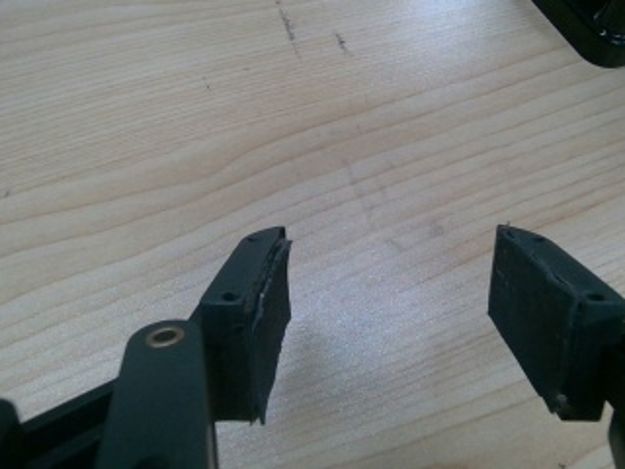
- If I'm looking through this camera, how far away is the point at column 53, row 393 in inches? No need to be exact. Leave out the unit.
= 5
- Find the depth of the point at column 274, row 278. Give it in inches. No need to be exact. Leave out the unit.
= 3
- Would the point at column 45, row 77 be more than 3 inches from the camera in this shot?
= yes
